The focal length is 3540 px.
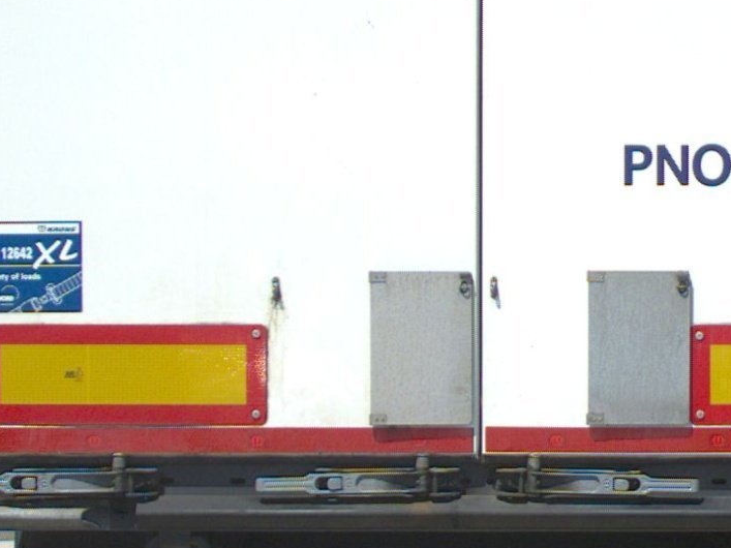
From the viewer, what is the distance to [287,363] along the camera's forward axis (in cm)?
701

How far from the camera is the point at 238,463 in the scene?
6980mm

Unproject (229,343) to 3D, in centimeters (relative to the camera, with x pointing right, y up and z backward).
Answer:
(-28, -14, -738)

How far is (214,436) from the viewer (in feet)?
22.9

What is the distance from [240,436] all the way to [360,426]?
459 mm

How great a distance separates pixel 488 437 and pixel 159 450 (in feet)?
2.31

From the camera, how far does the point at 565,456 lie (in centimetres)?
695

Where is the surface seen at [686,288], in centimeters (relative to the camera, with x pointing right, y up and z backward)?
(66, -3, -731)

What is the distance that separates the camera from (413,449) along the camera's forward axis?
22.9 ft

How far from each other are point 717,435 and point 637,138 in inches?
25.2

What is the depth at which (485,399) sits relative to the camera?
7.21 meters

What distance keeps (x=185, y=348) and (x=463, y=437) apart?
2.07 feet

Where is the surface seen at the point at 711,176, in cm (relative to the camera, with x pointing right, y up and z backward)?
(71, 20, -722)

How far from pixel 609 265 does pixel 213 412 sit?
920mm

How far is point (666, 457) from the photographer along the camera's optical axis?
6935 millimetres

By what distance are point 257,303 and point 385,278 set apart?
0.27m

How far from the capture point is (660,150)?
714 cm

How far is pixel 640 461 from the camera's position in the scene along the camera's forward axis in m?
6.94
